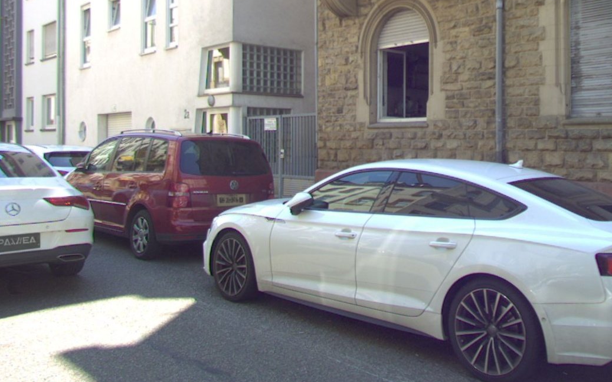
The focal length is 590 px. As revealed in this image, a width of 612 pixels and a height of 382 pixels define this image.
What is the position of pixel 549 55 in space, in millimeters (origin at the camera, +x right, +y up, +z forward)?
(3542, 1899, 8035)

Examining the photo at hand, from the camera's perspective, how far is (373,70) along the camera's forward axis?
11.0 m

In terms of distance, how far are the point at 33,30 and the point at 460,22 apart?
2232 cm

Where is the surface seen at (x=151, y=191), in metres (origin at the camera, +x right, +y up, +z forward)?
(-1.88, 0.02, 7.71)

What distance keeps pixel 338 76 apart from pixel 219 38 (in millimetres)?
4483

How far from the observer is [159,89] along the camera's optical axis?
1740cm

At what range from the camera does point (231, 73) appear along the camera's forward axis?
17273mm

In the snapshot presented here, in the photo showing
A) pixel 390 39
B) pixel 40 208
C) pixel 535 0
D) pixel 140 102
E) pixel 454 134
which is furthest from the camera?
pixel 140 102

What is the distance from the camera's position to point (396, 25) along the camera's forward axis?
10.5 m

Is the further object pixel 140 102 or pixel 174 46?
pixel 140 102

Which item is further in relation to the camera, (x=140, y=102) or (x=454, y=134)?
(x=140, y=102)

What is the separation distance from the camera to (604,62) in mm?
7597

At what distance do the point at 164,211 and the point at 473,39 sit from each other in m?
5.27

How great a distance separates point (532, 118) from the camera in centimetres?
832

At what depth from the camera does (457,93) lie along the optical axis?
9334 mm

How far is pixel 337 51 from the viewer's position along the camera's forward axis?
11543mm

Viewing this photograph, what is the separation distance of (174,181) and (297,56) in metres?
9.23

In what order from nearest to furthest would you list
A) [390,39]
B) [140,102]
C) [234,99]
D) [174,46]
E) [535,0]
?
[535,0]
[390,39]
[234,99]
[174,46]
[140,102]

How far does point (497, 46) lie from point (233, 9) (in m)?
7.68

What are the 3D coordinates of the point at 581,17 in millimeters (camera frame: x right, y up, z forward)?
(3903, 2377, 7748)

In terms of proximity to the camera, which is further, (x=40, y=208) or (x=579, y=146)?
(x=579, y=146)

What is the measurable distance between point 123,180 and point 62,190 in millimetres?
2346

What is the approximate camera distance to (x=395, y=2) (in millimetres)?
10261
